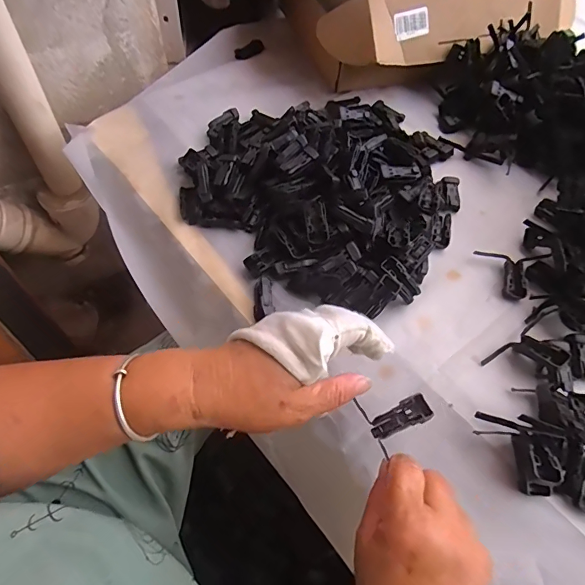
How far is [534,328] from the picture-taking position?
1.384 feet

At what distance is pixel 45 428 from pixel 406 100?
1.910 ft

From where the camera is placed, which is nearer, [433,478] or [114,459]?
[433,478]

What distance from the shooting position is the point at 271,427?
10.66 inches

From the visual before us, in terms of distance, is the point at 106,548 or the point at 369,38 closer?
the point at 106,548

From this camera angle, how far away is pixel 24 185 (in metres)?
0.657

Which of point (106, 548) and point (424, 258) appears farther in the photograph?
point (424, 258)

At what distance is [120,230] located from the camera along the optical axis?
471 mm

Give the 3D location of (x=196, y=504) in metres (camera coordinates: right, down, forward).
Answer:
(-0.111, 0.245, 0.492)

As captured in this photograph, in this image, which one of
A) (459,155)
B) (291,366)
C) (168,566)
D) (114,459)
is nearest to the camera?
(291,366)

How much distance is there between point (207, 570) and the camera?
1.508 ft

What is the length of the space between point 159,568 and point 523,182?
0.554 metres

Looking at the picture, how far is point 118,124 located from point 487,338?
0.502 metres

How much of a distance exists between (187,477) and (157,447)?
0.200 ft

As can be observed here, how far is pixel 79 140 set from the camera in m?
0.519

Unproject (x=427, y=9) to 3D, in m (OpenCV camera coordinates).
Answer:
(0.170, -0.358, 0.540)

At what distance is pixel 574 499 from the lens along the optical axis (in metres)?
0.336

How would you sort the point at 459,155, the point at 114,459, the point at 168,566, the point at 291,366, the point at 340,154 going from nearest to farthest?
the point at 291,366 < the point at 168,566 < the point at 114,459 < the point at 340,154 < the point at 459,155

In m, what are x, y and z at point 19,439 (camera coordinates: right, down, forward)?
(-0.169, 0.091, 0.265)

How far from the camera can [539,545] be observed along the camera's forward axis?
31.7 centimetres

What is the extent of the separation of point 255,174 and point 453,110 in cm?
29.9

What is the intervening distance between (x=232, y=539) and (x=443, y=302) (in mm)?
341

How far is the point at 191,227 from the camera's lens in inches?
18.56
